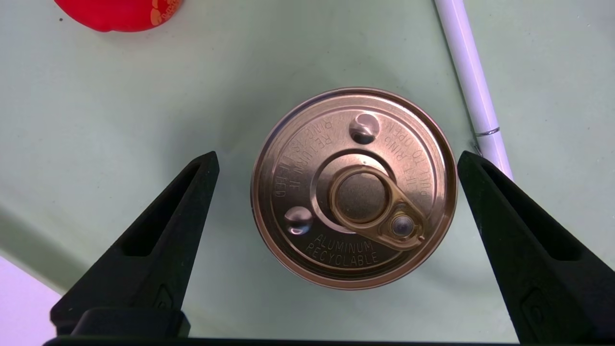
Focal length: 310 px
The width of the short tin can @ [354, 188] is 0.07 m.
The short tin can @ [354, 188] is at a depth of 0.10 m.
